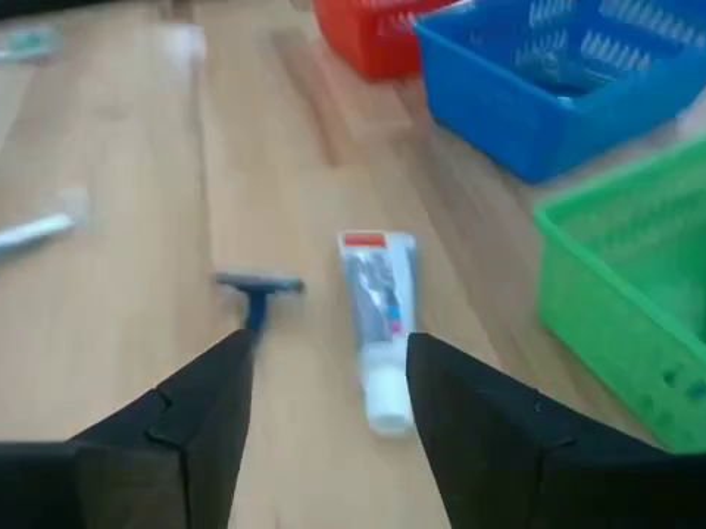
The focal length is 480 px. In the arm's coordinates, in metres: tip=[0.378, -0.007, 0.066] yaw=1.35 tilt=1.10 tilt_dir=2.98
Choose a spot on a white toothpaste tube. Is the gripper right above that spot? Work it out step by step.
White toothpaste tube: pixel (380, 324)
Spot straight below the gripper: (347, 474)
Error right in the picture: about 0.016 m
Error up in the picture: about 0.050 m
Picture right, in the arm's axes = (cos(yaw), sin(yaw)) = (cos(1.35), sin(1.35)) = (0.219, 0.976)
Picture up, in the arm's axes = (-sin(yaw), cos(yaw)) = (-0.976, 0.219)
Move = error right * picture right + error up * picture up = 0.016 * (0.219, 0.976) + 0.050 * (-0.976, 0.219) = (-0.045, 0.027) m
Target = tip + move = (0.378, -0.007) + (-0.045, 0.027) = (0.333, 0.020) m
Length of the move = sqrt((-0.045)^2 + 0.027^2) = 0.052 m
Lined up (within 0.02 m)? 0.052 >= 0.02, so no
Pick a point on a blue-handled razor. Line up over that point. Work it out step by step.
Blue-handled razor: pixel (258, 296)
Spot straight below the gripper: (347, 474)
Error right in the picture: about -0.035 m
Error up in the picture: about 0.078 m
Picture right, in the arm's axes = (cos(yaw), sin(yaw)) = (cos(1.35), sin(1.35)) = (0.219, 0.976)
Picture up, in the arm's axes = (-sin(yaw), cos(yaw)) = (-0.976, 0.219)
Move = error right * picture right + error up * picture up = -0.035 * (0.219, 0.976) + 0.078 * (-0.976, 0.219) = (-0.084, -0.017) m
Target = tip + move = (0.378, -0.007) + (-0.084, -0.017) = (0.294, -0.024) m
Length of the move = sqrt((-0.084)^2 + (-0.017)^2) = 0.086 m
Lined up to begin with (within 0.02 m)? 0.086 >= 0.02, so no
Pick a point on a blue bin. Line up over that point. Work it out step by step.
Blue bin: pixel (571, 74)
Spot straight below the gripper: (347, 474)
Error right in the picture: about 0.162 m
Error up in the picture: about 0.243 m
Picture right, in the arm's axes = (cos(yaw), sin(yaw)) = (cos(1.35), sin(1.35)) = (0.219, 0.976)
Picture up, in the arm's axes = (-sin(yaw), cos(yaw)) = (-0.976, 0.219)
Move = error right * picture right + error up * picture up = 0.162 * (0.219, 0.976) + 0.243 * (-0.976, 0.219) = (-0.202, 0.211) m
Target = tip + move = (0.378, -0.007) + (-0.202, 0.211) = (0.176, 0.204) m
Length of the move = sqrt((-0.202)^2 + 0.211^2) = 0.292 m
Lined up to begin with (within 0.02 m)? 0.292 >= 0.02, so no
